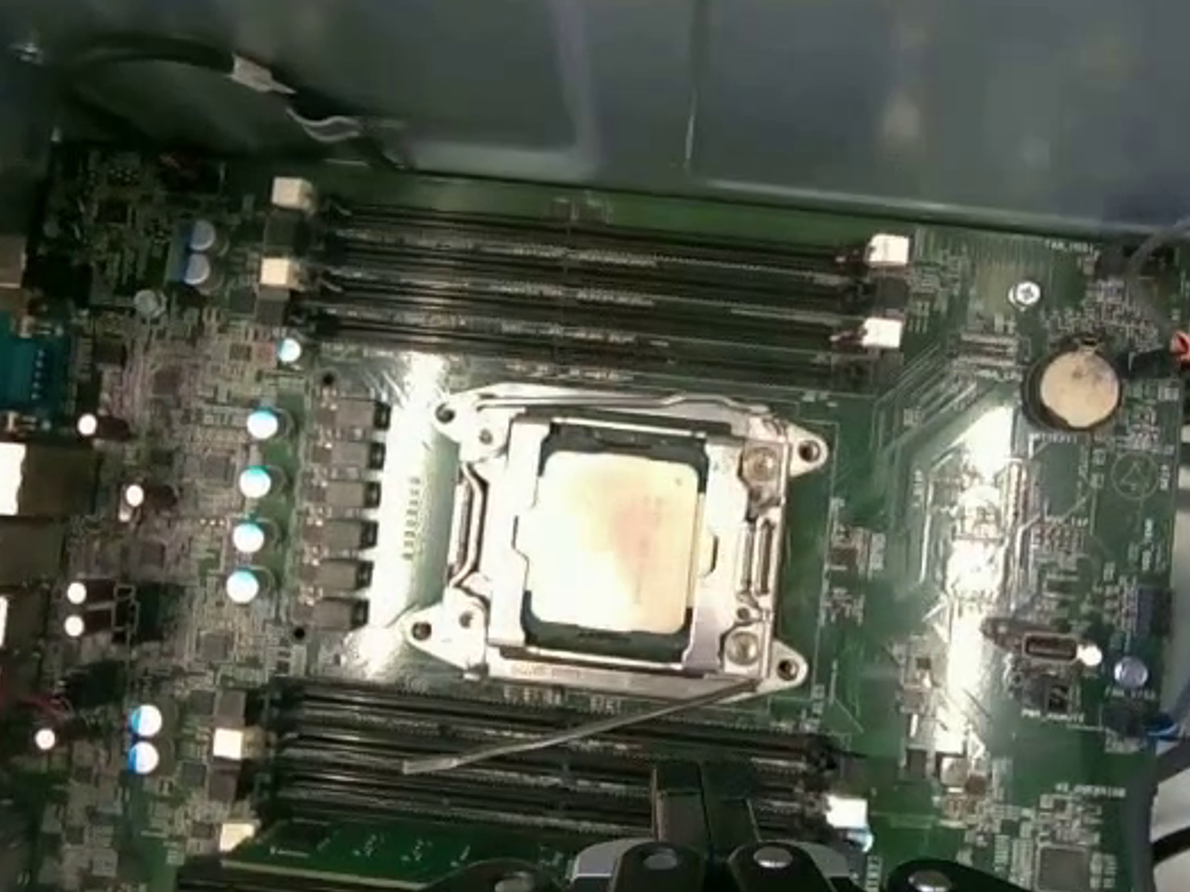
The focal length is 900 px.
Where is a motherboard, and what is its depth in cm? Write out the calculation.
Position in the image: (475, 464)
Edge pixels: (61, 565), (1165, 628)
Size in pixels = sqrt((1165 - 61)^2 + (628 - 565)^2) = 1106 px
Actual size ≈ 28.8 cm
Depth = focal length * actual size / size in pixels = 900 * 28.8 / 1106 = 23.4 cm
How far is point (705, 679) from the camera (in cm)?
23.0
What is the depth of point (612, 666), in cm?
22.9
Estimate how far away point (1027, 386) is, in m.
0.234
